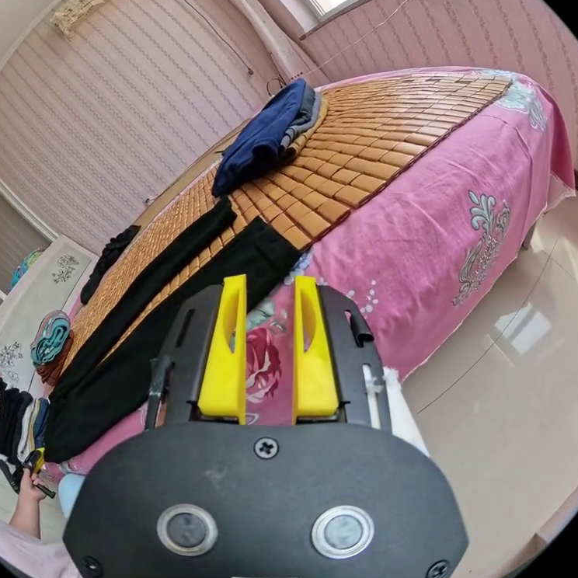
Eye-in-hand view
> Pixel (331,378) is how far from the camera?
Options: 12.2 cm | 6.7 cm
6.7 cm
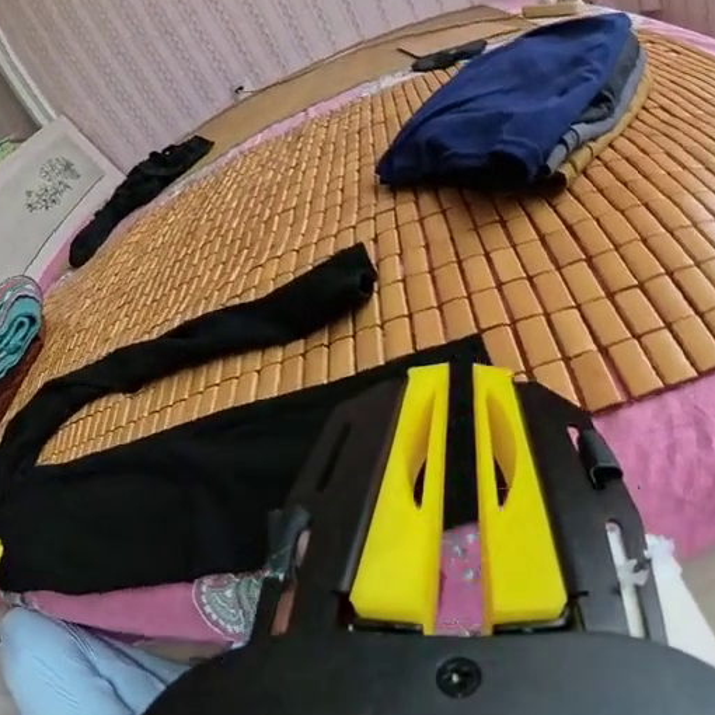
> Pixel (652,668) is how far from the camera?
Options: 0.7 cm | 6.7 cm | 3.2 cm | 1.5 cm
3.2 cm
